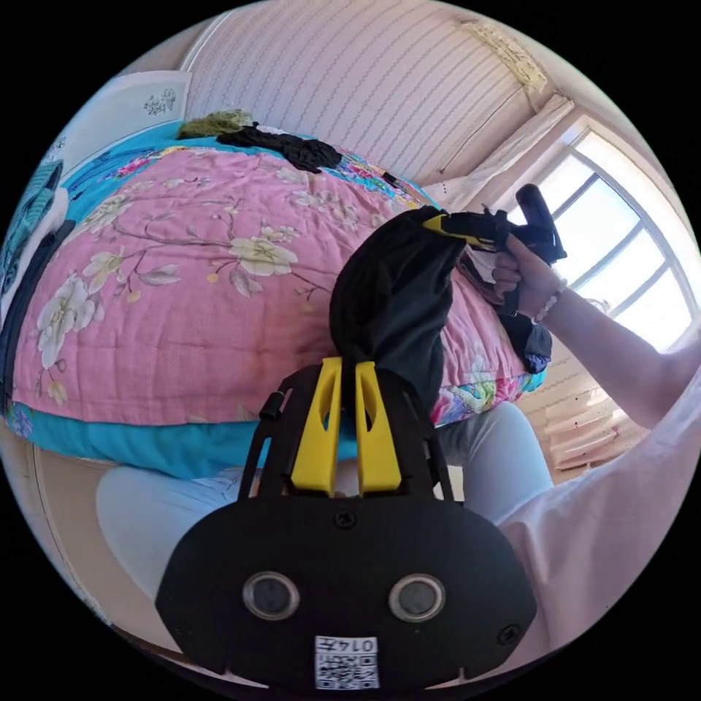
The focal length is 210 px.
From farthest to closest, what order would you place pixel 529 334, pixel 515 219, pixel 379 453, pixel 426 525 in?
pixel 515 219, pixel 529 334, pixel 379 453, pixel 426 525

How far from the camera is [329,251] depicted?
329 mm

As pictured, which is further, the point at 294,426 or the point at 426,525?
the point at 294,426

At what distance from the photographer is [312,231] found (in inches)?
13.41

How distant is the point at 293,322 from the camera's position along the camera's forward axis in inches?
9.23

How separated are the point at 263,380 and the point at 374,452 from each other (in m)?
0.161

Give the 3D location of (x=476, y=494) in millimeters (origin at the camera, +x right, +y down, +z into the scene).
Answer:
(238, 263, 299)

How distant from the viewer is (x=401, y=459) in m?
0.067

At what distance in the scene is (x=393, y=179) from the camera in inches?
38.37

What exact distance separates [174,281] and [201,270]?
37mm

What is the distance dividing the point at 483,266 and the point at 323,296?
63.7 centimetres

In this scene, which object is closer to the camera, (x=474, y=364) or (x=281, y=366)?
(x=281, y=366)

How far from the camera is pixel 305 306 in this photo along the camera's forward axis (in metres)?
0.251

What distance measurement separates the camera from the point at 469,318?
485 mm

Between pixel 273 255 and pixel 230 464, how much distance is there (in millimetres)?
273

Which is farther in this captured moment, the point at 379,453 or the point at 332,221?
the point at 332,221

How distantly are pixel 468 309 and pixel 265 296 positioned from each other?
510mm

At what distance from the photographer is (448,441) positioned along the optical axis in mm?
504

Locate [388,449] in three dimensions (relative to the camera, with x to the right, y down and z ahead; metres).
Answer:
(0.013, 0.034, 0.070)

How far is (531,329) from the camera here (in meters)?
0.527

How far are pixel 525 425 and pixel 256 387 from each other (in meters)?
0.550

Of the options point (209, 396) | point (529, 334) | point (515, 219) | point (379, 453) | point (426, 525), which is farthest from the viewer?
point (515, 219)

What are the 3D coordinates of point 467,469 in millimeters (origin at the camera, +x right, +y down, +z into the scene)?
(251, 243, 367)
